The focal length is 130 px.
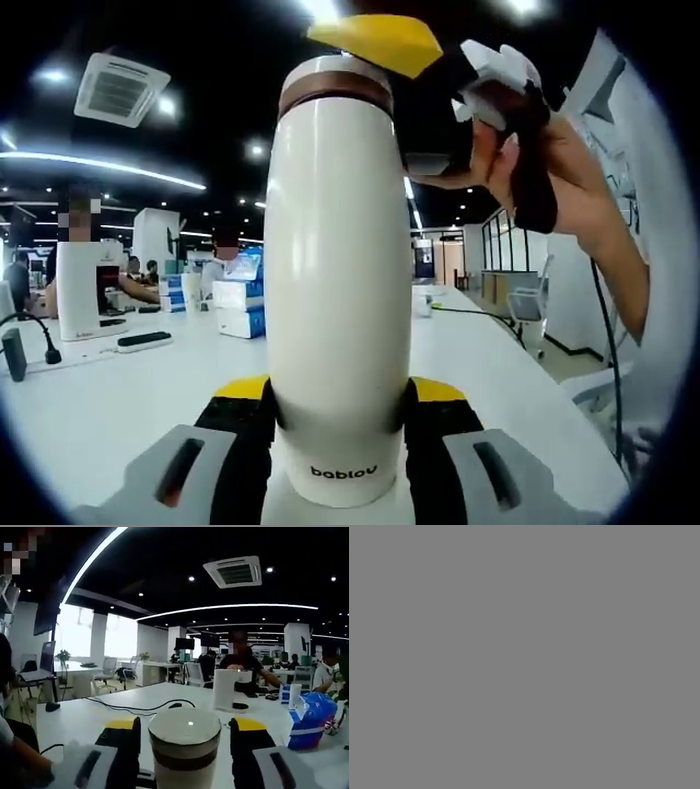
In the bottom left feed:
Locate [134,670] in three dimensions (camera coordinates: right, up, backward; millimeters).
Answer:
(-1000, -303, -3210)

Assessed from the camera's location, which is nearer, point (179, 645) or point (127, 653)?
point (179, 645)

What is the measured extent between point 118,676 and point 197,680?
181.4cm

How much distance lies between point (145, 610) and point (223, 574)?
144.95 inches

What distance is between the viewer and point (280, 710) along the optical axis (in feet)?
1.68

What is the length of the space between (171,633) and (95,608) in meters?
3.58

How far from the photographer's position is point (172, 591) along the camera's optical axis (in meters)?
3.69

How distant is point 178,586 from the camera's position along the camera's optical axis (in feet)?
11.13

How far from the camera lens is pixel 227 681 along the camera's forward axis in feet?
2.08

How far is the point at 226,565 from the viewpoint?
184.8cm

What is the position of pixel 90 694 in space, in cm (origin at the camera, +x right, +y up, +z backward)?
(-183.1, -77.0, -237.9)

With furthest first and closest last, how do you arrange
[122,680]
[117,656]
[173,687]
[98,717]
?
[117,656] > [122,680] > [173,687] > [98,717]

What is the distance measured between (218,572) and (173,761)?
2805mm

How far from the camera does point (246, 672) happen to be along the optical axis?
0.59m

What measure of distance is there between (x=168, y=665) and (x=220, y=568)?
300.2 centimetres

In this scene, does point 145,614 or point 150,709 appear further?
point 145,614

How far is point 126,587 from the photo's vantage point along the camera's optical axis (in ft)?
11.19

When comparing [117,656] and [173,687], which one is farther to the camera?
[117,656]

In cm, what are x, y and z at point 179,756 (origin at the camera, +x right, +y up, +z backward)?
(0.2, -6.7, -7.3)

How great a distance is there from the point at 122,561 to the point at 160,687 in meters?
2.86

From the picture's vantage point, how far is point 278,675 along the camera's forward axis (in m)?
2.24

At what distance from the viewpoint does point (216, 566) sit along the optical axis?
1936 millimetres

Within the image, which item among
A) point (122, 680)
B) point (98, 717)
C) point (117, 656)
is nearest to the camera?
point (98, 717)
